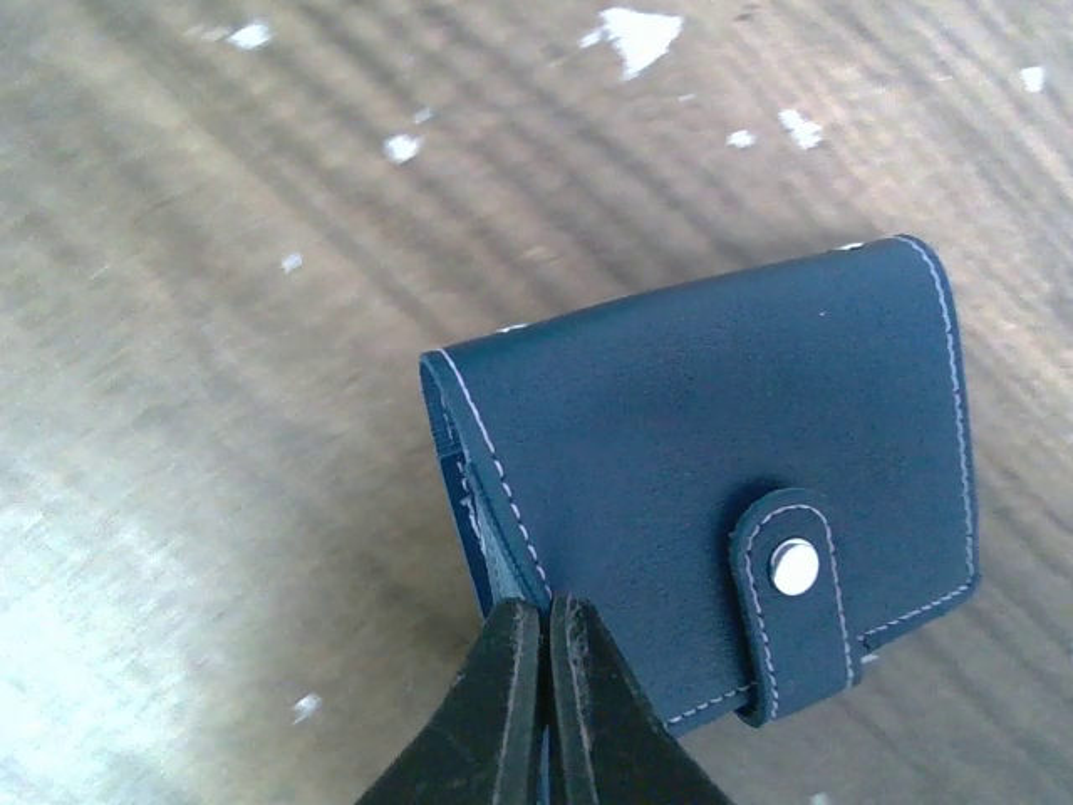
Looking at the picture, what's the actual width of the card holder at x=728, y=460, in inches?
A grasp on the card holder at x=728, y=460 requires a jaw opening of about 3.6 in.
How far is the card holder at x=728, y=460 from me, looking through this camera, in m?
Looking through the camera, the card holder at x=728, y=460 is about 0.103 m away.
